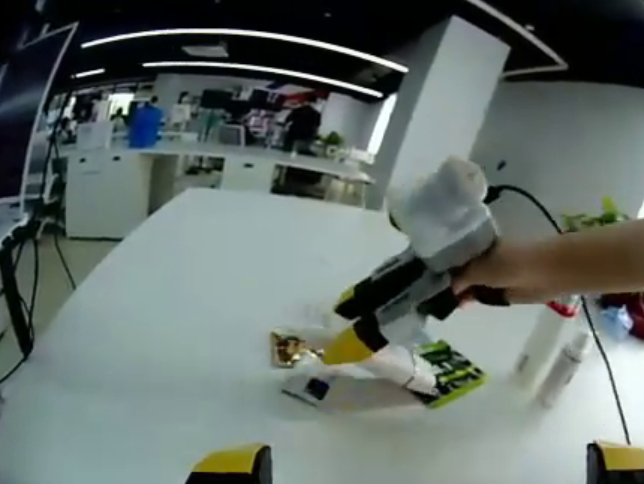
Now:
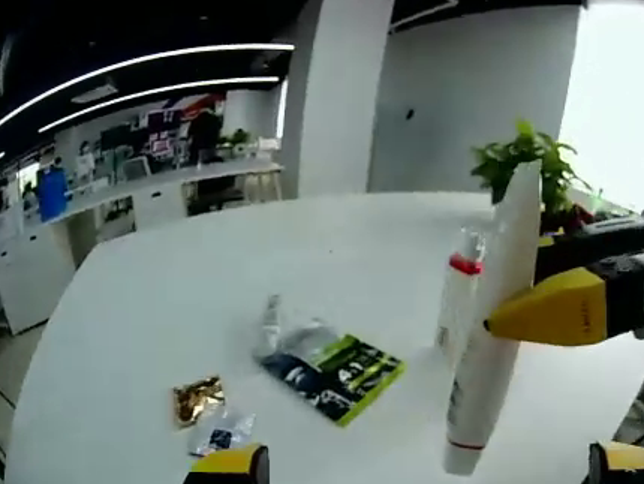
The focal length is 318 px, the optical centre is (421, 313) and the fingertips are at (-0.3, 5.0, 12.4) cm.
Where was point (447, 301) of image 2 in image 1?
[535, 334]
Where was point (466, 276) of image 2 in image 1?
[560, 317]
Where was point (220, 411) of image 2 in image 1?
[319, 365]
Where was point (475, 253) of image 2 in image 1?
[568, 301]
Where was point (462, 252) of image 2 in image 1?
[561, 297]
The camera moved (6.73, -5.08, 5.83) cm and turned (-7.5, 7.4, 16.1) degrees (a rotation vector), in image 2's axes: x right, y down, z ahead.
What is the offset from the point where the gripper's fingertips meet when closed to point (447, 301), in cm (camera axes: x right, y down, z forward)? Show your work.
In image 1: (535, 334)
Lens distortion: too large to triangulate
Depth ≈ 37.3 cm
Right of the camera = (x - centre x) * depth / focal length = (447 - 421) * 37.3 / 318 = 3.0 cm
Down from the camera = (y - centre y) * depth / focal length = (301 - 313) * 37.3 / 318 = -1.4 cm
From the fingertips = (right, down, depth) - fingertips = (3.0, -1.4, 37.3) - (-0.3, 5.0, 12.4) = (3.3, -6.4, 24.9) cm
Between the fingers? no
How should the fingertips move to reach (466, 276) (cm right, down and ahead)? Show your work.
In image 1: (560, 317)
Lens distortion: too large to triangulate
Depth ≈ 34.2 cm
Right of the camera = (x - centre x) * depth / focal length = (466 - 421) * 34.2 / 318 = 4.8 cm
Down from the camera = (y - centre y) * depth / focal length = (276 - 313) * 34.2 / 318 = -4.0 cm
From the fingertips = (right, down, depth) - fingertips = (4.8, -4.0, 34.2) - (-0.3, 5.0, 12.4) = (5.1, -9.0, 21.8) cm
Between the fingers? no
